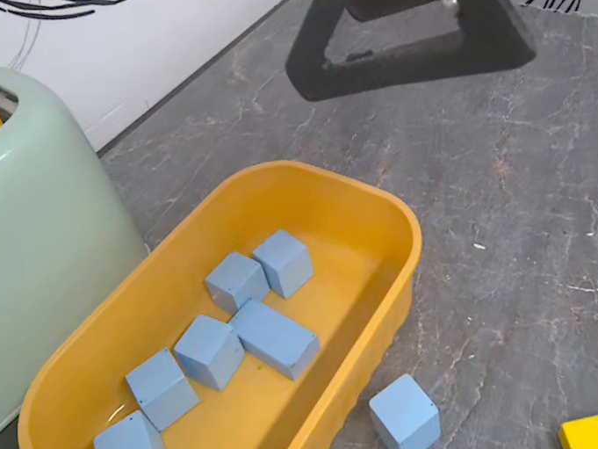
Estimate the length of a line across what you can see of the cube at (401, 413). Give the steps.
True size ≈ 4.0 cm
Opposite edges: (383, 390), (428, 448)
Size in the image = √((428 − 383)² + (448 − 390)²) = 73 px
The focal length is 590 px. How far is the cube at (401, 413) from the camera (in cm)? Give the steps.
Depth = focal length × true size / size in the image = 590 × 4.0 / 73 = 32.3 cm
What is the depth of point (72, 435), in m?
0.35
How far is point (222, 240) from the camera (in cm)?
44.2
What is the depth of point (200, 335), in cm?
38.5
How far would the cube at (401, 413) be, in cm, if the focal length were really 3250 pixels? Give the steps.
Depth = focal length × true size / size in the image = 3250 × 4.0 / 73 = 178.1 cm
